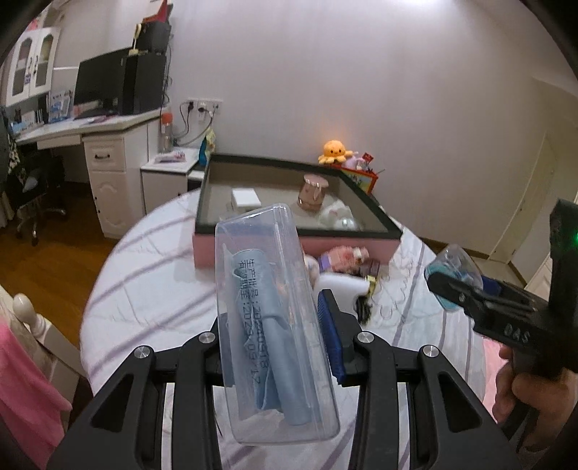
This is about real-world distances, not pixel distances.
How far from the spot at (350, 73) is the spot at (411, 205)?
1.171 m

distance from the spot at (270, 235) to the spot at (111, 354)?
0.176 m

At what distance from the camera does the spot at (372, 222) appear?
0.354 m

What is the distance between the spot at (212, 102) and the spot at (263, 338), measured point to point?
1.471 m

